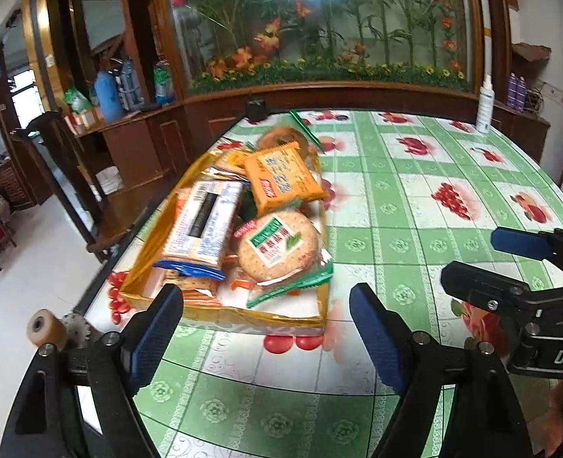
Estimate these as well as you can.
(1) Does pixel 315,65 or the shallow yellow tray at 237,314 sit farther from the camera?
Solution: Pixel 315,65
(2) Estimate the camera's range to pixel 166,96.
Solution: Approx. 1281 mm
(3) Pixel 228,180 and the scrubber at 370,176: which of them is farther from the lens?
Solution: Not found
